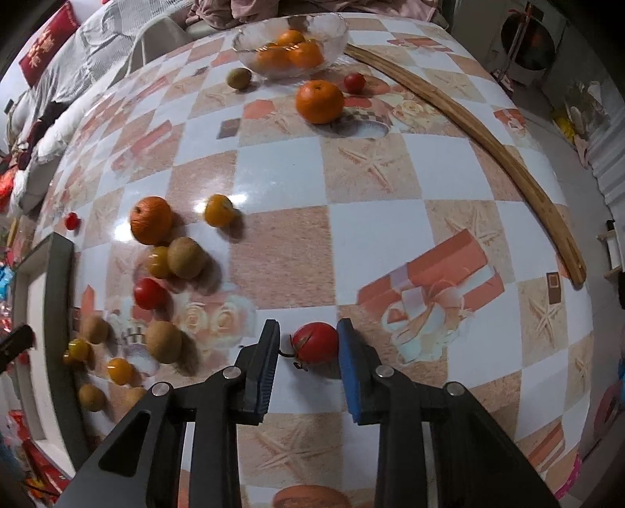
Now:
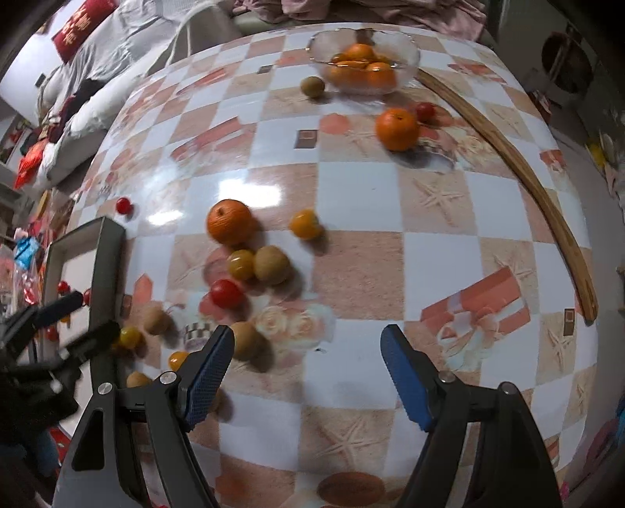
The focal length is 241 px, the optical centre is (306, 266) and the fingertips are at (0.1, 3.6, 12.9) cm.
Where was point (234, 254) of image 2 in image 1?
[153, 252]
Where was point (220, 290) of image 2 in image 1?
[140, 291]
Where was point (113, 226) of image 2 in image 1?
[62, 243]
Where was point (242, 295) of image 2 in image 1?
[166, 294]
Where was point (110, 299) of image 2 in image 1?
[63, 314]
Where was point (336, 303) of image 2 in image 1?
[255, 292]
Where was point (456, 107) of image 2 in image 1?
[391, 74]
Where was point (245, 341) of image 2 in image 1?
[160, 342]
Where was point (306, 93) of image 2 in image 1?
[232, 85]
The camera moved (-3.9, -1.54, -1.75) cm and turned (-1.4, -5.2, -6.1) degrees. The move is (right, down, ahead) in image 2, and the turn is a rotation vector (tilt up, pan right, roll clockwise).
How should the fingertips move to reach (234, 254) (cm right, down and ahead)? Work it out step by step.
Match in image 1: (153, 252)
Lens distortion: too large to triangulate
Depth ~ 16.5 cm
Right of the camera ~ -5.1 cm
Down from the camera ~ -0.8 cm
From the fingertips = (right, down, depth) - fingertips = (-5.1, -0.8, 16.5) - (0.1, 3.6, 12.9) = (-5.2, -4.4, 3.6) cm
Would the fingertips close on that exact spot? no
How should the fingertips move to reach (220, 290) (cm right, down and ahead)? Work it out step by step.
Match in image 1: (140, 291)
Lens distortion: too large to triangulate
Depth ~ 16.0 cm
Right of the camera ~ -6.1 cm
Down from the camera ~ 1.7 cm
From the fingertips = (right, down, depth) - fingertips = (-6.1, 1.7, 16.0) - (0.1, 3.6, 12.9) = (-6.2, -1.9, 3.1) cm
Would the fingertips close on that exact spot? no
